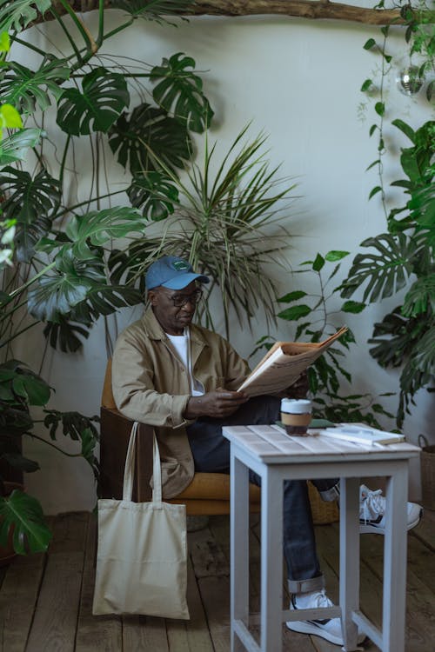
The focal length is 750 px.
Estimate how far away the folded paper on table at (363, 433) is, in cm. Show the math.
Edges: (326, 428), (403, 442)
Physical span ≈ 20.3 cm
Span in the image = √((403 − 326)² + (442 − 428)²) = 78 px
Depth = focal length × physical span / span in the image = 750 × 20.3 / 78 = 195.2 cm
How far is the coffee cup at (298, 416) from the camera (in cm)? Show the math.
Edges: (295, 399), (295, 435)
Physical span ≈ 9.5 cm
Span in the image = 435 − 399 = 36 px
Depth = focal length × physical span / span in the image = 750 × 9.5 / 36 = 197.9 cm
